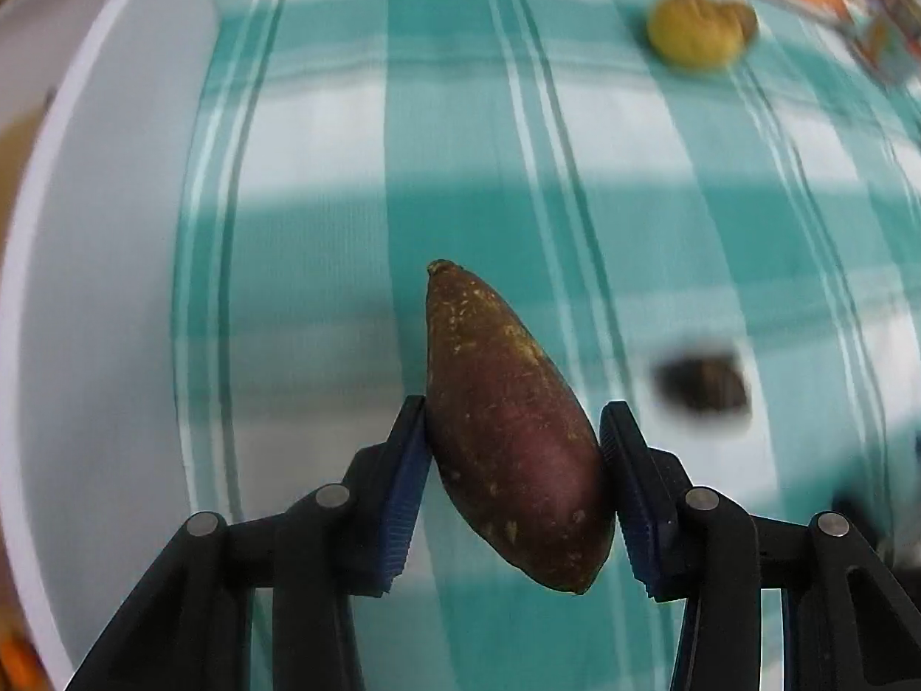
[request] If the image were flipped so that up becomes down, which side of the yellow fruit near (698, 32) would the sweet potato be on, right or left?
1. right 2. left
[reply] 2
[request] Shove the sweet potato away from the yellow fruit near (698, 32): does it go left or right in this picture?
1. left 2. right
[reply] 1
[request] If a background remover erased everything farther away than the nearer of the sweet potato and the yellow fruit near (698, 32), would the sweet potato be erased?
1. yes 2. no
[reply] 2
